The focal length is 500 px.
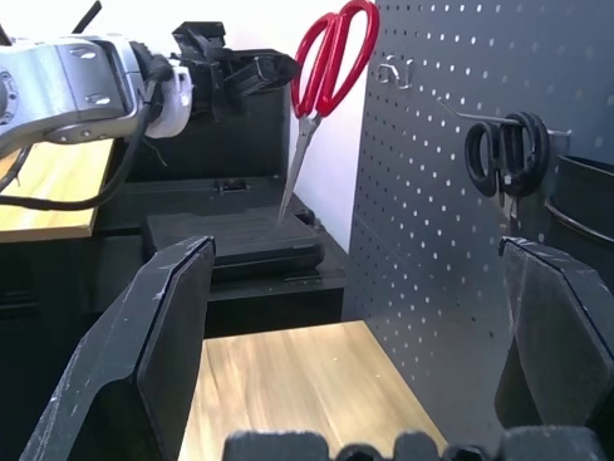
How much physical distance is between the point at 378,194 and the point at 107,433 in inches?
20.79

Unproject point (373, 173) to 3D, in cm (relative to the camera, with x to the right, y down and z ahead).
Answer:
(8.1, -6.8, 59.7)

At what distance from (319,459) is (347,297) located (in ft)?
2.131

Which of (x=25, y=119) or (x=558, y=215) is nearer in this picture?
(x=558, y=215)

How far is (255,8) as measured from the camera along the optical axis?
1.408 metres

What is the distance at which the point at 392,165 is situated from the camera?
55.0 centimetres

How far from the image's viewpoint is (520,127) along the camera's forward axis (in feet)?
1.034

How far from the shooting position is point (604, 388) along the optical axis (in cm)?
7.8

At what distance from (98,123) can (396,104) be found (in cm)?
35.0

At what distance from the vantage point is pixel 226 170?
1460mm

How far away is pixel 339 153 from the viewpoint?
44.09 inches

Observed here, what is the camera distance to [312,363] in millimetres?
565

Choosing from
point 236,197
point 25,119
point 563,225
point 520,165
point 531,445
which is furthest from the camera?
point 236,197

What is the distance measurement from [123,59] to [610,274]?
248mm

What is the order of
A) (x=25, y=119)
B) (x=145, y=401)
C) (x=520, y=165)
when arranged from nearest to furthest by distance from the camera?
(x=145, y=401)
(x=25, y=119)
(x=520, y=165)

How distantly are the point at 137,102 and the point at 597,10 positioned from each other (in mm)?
268

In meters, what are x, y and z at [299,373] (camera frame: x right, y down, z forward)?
(-0.007, 0.156, 0.547)

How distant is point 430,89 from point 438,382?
278 mm

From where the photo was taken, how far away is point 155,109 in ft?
0.927

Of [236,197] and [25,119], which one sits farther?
[236,197]

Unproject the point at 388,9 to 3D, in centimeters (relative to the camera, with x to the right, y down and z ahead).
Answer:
(9.0, -24.2, 53.9)

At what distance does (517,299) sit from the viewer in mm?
115

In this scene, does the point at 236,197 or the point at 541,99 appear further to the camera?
the point at 236,197
